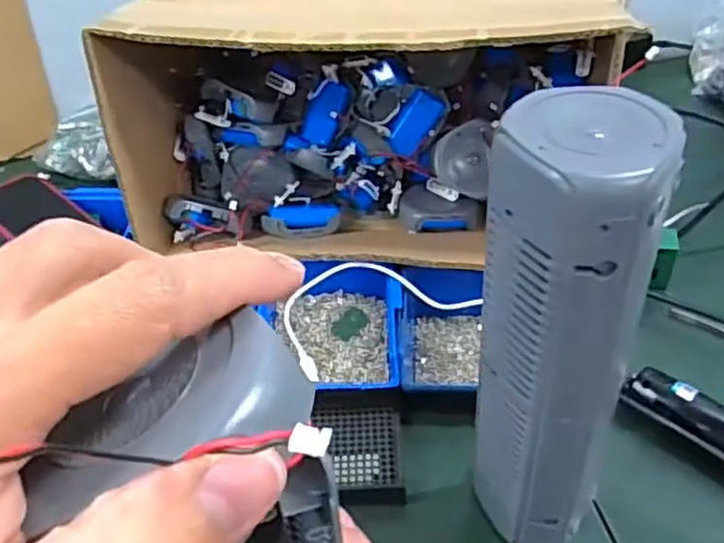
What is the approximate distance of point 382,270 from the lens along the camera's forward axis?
1.992ft

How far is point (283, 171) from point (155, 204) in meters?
0.140

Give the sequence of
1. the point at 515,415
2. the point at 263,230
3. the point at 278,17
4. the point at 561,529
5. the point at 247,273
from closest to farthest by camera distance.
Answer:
the point at 247,273
the point at 515,415
the point at 561,529
the point at 278,17
the point at 263,230

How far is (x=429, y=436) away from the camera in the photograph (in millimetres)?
564

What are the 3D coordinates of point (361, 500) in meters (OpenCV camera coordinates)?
(-0.001, 0.172, 0.532)

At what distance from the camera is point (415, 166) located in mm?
718

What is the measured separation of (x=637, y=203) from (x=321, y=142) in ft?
1.621

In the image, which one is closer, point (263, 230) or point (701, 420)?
point (701, 420)

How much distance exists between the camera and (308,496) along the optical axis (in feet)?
0.698

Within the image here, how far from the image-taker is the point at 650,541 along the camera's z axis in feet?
1.587

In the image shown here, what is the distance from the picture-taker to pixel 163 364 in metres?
0.176

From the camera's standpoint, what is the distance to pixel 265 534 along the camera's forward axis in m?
0.223

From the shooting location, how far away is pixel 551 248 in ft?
1.029

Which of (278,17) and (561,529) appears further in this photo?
(278,17)

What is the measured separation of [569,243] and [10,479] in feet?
0.777

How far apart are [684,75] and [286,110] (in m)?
0.595

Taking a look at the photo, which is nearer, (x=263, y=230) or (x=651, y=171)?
(x=651, y=171)

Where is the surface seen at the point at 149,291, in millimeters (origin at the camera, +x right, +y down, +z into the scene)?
(-47, 4, 154)

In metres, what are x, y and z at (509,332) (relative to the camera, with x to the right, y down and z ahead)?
(0.078, 0.032, 0.373)

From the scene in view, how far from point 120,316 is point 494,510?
40.0 centimetres

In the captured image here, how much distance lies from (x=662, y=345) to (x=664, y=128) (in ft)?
1.278

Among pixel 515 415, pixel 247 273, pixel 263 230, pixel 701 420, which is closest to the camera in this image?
pixel 247 273

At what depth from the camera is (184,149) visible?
695mm
